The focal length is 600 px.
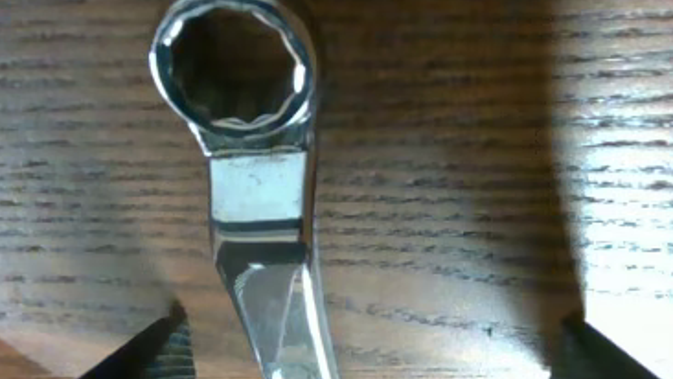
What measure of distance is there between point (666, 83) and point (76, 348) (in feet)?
0.329

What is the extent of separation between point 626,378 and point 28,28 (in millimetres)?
85

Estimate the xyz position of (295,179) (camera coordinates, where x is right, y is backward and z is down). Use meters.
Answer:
(-0.005, -0.071, -0.001)

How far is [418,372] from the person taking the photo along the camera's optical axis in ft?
0.342

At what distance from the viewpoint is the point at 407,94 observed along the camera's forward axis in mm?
75

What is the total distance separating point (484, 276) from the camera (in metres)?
0.091

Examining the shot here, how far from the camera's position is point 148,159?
8.3 centimetres

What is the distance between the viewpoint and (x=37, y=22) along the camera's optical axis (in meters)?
0.073

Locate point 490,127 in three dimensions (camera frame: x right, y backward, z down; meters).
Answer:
(0.020, -0.076, -0.008)

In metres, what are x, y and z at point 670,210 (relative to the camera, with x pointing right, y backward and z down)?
(0.047, -0.082, 0.003)

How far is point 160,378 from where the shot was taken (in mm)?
86

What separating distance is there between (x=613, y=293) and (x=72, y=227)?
0.269 ft

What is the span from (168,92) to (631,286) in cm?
7.3

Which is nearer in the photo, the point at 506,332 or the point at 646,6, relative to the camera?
the point at 646,6

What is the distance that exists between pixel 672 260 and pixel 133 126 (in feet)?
0.260

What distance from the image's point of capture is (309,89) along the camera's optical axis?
65 mm

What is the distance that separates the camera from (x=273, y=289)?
0.254 feet

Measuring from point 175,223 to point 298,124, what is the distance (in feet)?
0.103

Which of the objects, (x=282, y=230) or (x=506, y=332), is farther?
(x=506, y=332)

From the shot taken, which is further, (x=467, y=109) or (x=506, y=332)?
(x=506, y=332)

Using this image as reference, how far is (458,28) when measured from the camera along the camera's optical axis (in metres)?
0.069
